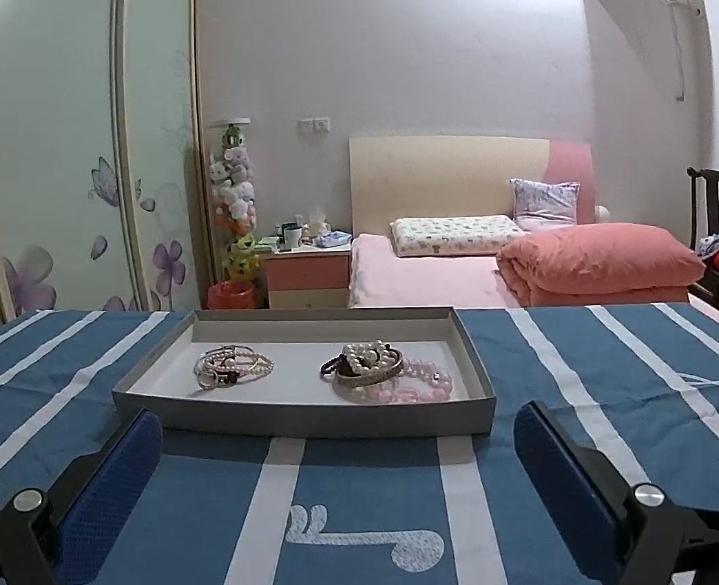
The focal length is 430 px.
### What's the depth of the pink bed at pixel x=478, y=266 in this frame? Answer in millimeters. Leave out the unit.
1792

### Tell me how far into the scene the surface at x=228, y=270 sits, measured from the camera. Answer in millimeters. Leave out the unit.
2281

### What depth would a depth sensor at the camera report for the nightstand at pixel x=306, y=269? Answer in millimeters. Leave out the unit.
2136

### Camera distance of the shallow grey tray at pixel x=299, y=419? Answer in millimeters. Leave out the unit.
311

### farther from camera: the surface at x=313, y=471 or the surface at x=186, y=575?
surface at x=313, y=471

